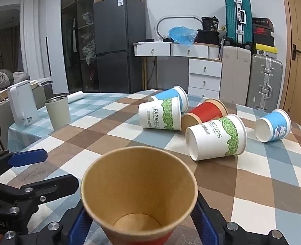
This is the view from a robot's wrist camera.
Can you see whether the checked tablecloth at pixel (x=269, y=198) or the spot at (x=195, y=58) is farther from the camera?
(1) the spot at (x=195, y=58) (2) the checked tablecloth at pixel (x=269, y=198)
(1)
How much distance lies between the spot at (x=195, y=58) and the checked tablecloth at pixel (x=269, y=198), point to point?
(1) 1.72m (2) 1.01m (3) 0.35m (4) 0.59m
(1)
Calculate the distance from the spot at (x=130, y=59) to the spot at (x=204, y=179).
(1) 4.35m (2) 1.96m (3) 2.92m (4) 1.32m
(2)
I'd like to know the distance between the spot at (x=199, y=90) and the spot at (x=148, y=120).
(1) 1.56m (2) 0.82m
(1)
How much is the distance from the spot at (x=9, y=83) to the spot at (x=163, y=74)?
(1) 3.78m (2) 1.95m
(2)
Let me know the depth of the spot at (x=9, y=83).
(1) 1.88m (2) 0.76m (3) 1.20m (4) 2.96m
(3)
